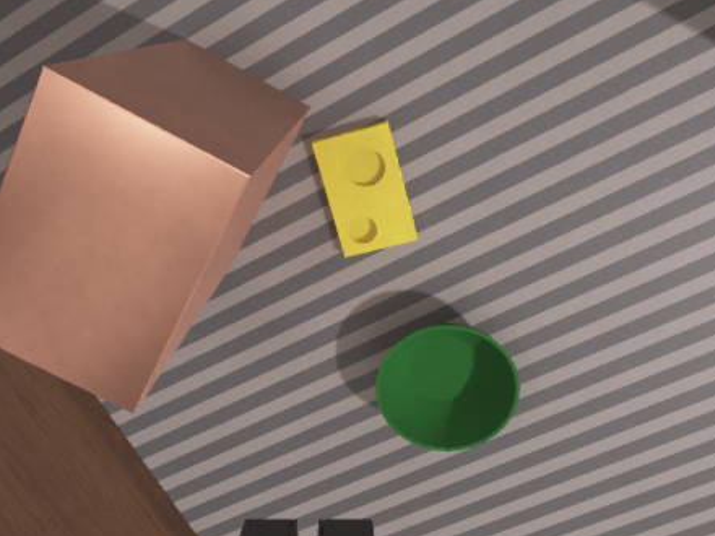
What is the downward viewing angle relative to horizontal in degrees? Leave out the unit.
70
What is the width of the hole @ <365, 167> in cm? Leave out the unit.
3
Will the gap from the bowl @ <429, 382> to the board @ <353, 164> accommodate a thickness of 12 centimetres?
no
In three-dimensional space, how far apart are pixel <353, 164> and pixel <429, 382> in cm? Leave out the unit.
19
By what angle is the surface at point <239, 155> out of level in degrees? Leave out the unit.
90
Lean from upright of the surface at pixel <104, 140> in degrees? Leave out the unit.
90
